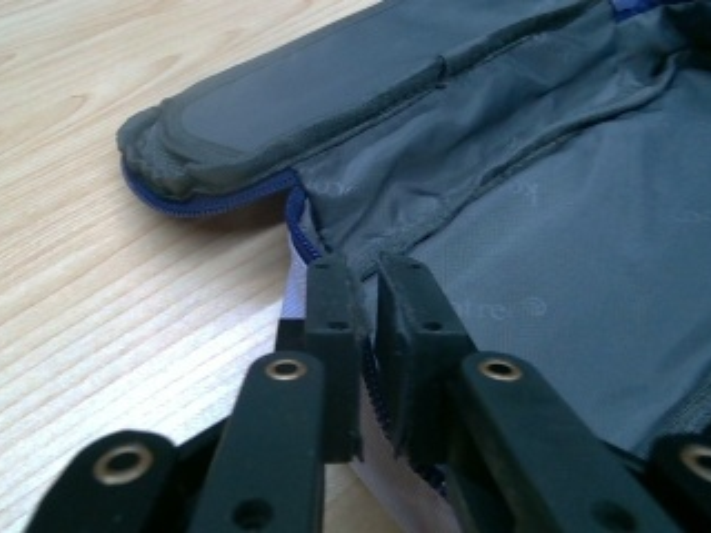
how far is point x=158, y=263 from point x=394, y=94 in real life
The distance is about 9.9 centimeters.
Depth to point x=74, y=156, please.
The depth is 19.6 centimeters.
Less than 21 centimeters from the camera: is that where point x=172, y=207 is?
yes
